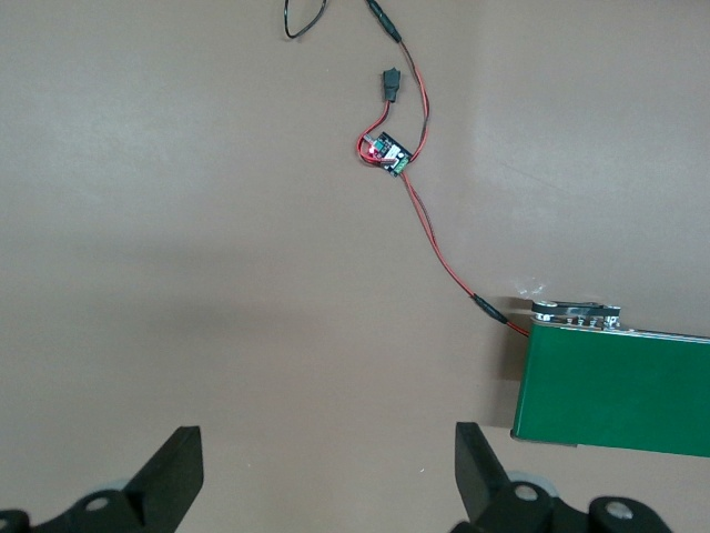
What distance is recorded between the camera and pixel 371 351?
596mm

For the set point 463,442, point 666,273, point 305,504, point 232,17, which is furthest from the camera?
point 305,504

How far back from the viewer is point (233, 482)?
2.061ft

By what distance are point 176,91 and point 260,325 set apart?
1.058 ft

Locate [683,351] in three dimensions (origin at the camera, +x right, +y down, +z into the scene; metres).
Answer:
(0.397, 0.098, 0.519)

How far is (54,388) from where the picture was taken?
0.61 meters

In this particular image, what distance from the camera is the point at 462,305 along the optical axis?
0.58 m

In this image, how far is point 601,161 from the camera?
553 millimetres

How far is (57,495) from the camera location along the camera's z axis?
0.63 m

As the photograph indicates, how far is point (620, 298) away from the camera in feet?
1.90

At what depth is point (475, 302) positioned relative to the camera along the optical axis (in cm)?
58.3

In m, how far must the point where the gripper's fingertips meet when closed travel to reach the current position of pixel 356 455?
0.50

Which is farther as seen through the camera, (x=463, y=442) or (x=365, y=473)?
(x=365, y=473)

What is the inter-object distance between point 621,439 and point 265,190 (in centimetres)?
55.4

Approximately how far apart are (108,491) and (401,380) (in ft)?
1.71

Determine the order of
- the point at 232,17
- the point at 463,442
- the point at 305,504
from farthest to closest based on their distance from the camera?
the point at 305,504 → the point at 232,17 → the point at 463,442

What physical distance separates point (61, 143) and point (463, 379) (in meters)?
0.62

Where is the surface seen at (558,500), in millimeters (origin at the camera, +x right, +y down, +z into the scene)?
(50, 57, 107)

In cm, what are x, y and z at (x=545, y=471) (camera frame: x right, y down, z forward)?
(27.2, 29.1, 62.1)

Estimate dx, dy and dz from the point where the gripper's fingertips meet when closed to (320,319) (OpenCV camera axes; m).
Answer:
(-0.042, 0.003, 0.426)

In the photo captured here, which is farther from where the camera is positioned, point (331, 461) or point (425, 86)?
point (331, 461)

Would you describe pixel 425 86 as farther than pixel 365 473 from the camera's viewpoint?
No

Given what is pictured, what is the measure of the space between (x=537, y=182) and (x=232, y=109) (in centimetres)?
40.5

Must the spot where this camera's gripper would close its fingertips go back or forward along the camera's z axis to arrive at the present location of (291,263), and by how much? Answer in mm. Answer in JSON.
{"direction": "forward", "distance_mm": 414}

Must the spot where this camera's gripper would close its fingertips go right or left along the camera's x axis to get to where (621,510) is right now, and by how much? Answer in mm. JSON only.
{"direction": "right", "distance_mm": 69}

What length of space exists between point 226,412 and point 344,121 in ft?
1.42

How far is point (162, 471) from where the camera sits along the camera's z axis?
0.12 metres
